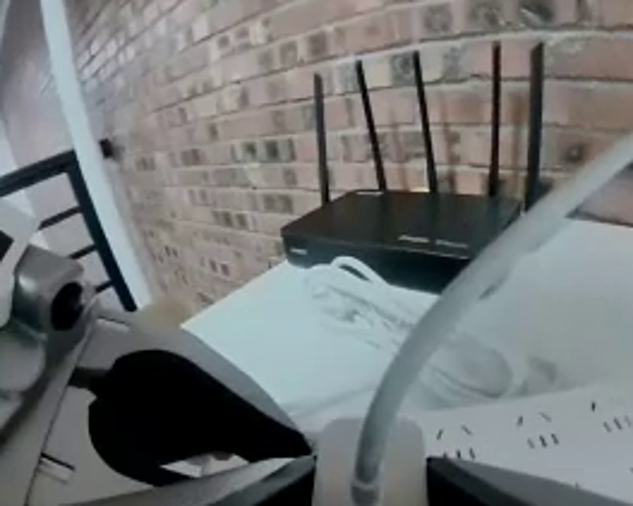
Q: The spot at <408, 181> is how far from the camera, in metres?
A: Roughly 0.574 m from the viewpoint.
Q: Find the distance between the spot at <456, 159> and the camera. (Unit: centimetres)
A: It's about 50.2 cm away.
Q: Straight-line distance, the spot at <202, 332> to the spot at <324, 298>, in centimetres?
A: Around 13.1 cm, point to point.
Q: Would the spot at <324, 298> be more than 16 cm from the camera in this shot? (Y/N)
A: Y
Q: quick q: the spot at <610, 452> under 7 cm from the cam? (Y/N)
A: N
